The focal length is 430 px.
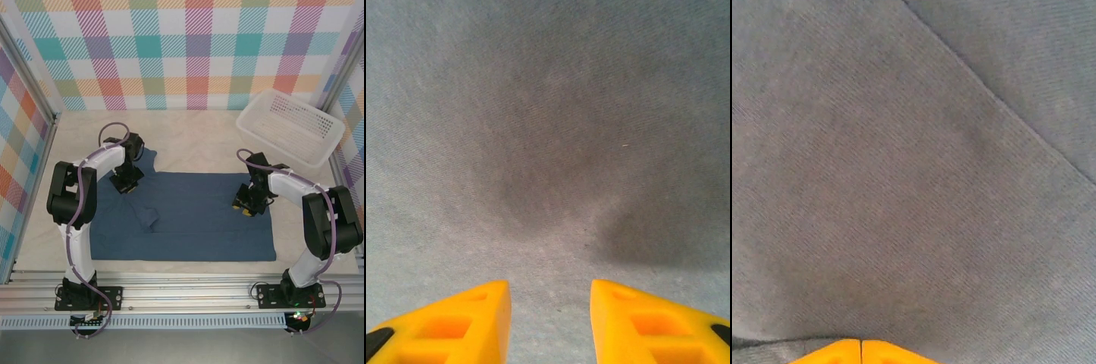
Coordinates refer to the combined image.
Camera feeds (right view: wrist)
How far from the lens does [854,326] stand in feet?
0.31

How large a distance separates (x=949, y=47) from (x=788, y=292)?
0.06m

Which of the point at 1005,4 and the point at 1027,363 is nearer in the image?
the point at 1005,4

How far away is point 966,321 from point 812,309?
0.03 meters

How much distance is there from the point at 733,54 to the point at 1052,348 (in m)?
0.09

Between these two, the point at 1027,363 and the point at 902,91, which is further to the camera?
the point at 1027,363

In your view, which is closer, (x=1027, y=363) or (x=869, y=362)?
(x=869, y=362)

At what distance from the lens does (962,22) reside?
0.247ft

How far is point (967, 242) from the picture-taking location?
8.9cm

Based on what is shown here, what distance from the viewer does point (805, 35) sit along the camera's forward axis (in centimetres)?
7.4

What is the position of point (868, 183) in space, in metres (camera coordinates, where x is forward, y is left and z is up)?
(0.083, 0.009, 0.000)

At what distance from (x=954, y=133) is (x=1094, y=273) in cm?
4.3

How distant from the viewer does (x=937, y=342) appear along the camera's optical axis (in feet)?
0.32

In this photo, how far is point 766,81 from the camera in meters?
0.07

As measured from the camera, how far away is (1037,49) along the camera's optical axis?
0.08 meters

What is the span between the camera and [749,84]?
0.07m

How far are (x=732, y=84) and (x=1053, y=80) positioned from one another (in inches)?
2.26

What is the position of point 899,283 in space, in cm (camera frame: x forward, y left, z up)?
(9.1, 0.3, -2.2)

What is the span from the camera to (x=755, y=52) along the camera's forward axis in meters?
0.07

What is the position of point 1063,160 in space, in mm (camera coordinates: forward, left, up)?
(85, -28, 4)
